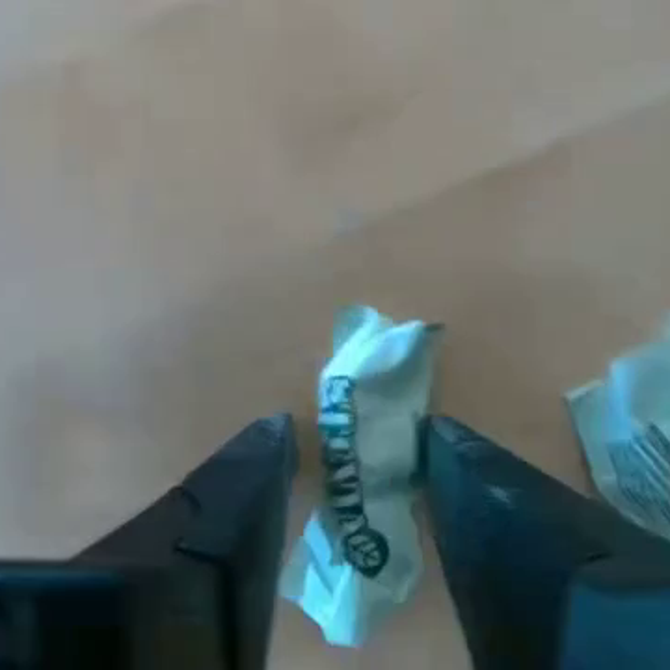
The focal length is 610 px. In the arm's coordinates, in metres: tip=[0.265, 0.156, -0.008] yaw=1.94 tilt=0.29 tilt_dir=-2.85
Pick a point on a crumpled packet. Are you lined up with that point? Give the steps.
Crumpled packet: pixel (360, 464)
Spot straight below the gripper: (363, 445)
Error right in the image ~ -0.001 m
Error up in the image ~ -0.001 m
Image right, in the arm's axes = (cos(yaw), sin(yaw)) = (cos(1.94), sin(1.94)) = (-0.361, 0.933)
Image up, in the arm's axes = (-sin(yaw), cos(yaw)) = (-0.933, -0.361)
Move = error right * image right + error up * image up = -0.001 * (-0.361, 0.933) + (-0.001) * (-0.933, -0.361) = (0.001, -0.001) m
Goal = tip + move = (0.265, 0.156) + (0.001, -0.001) = (0.266, 0.155) m
Length of the move = sqrt(0.001**2 + (-0.001)**2) = 0.001 m
Lined up (within 0.02 m)? 0.001 < 0.02, so yes
